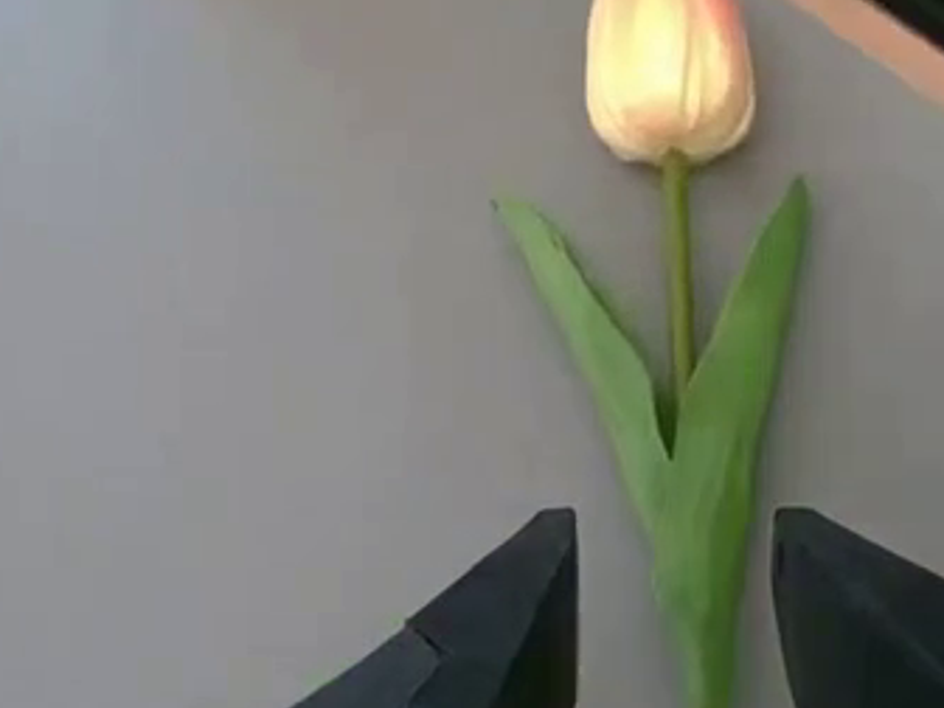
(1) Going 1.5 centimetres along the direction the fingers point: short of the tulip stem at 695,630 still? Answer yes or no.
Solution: yes
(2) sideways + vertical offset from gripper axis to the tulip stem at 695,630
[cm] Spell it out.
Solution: one centimetre right; three centimetres down
